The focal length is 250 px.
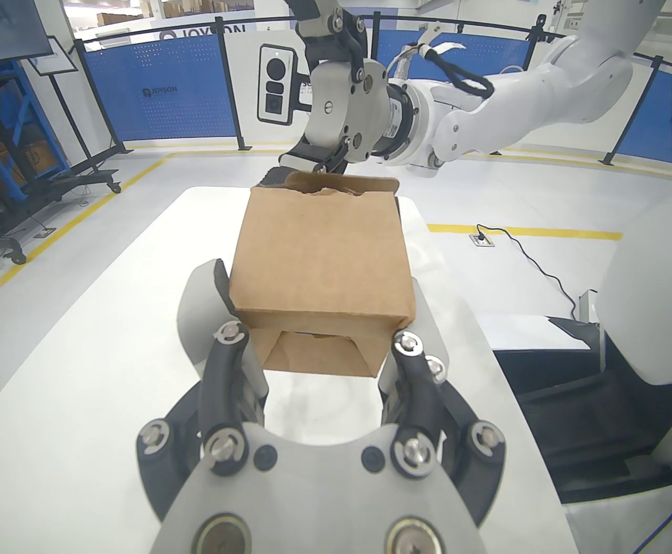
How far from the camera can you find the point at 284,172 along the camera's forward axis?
0.193 m

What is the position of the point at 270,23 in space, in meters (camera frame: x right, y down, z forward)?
(-0.470, -2.396, 2.173)

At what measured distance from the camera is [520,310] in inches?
45.07

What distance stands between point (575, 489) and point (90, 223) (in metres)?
2.622

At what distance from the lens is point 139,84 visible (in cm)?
243.8

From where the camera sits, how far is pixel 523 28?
2017mm

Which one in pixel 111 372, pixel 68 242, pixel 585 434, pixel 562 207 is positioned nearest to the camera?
pixel 111 372

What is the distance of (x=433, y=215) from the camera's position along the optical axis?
1787 millimetres

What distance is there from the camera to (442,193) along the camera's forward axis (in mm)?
2032

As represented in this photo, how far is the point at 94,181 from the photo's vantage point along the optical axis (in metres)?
1.965

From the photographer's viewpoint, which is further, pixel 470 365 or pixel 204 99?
pixel 204 99

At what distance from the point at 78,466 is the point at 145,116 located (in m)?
3.613

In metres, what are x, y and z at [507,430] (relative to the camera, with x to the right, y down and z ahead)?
(0.195, 0.157, 0.249)

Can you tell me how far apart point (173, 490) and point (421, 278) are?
42.3 centimetres

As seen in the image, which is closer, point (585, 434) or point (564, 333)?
point (585, 434)

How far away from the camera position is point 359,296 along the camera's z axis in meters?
0.101

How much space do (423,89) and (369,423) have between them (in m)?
0.335

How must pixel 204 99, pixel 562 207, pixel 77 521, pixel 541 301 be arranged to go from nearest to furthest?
1. pixel 77 521
2. pixel 541 301
3. pixel 562 207
4. pixel 204 99

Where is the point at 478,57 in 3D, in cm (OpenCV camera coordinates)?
(147.4, -209.9, 217.6)

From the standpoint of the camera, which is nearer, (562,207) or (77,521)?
(77,521)

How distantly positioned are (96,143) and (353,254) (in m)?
3.822

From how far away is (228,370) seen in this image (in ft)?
0.248

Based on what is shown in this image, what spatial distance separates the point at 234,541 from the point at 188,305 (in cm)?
7.2
